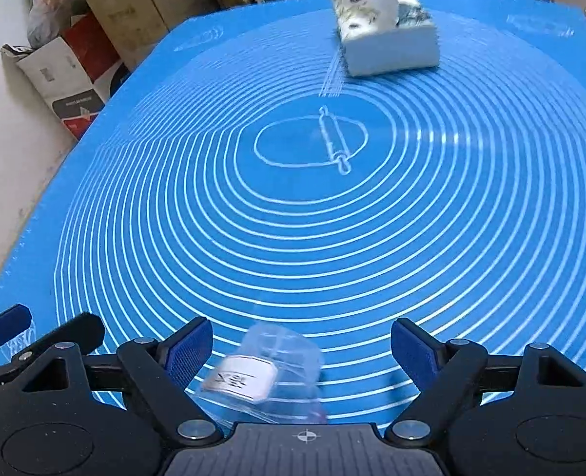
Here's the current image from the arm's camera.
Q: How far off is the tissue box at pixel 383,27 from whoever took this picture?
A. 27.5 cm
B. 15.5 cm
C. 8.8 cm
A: A.
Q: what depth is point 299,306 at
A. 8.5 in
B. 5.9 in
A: A.
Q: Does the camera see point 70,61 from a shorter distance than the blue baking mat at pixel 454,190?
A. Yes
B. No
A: B.
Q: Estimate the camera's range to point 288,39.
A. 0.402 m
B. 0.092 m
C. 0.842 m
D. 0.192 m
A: A.
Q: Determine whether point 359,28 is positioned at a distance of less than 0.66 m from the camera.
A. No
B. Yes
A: B.
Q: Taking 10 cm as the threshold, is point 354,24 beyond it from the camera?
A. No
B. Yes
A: B.
